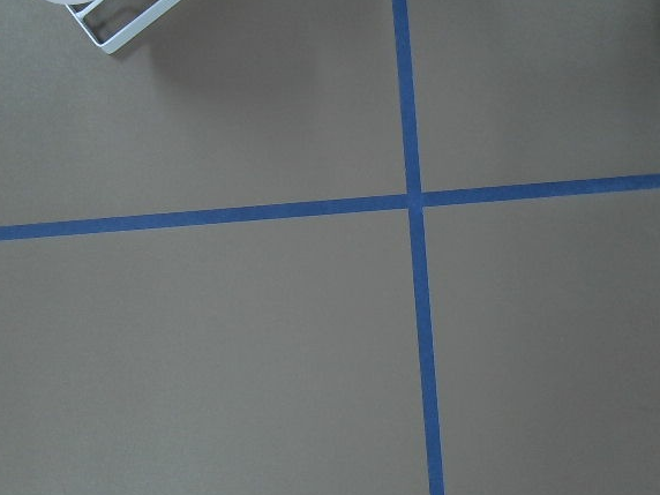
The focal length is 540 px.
the point at (382, 45) depth	0.369 m
the point at (231, 313) range from camera	0.372 m
range to the point at (323, 345)	0.370 m
camera depth of the point at (316, 210)	0.370 m
the point at (316, 210)–the point at (147, 306) distance	0.136 m
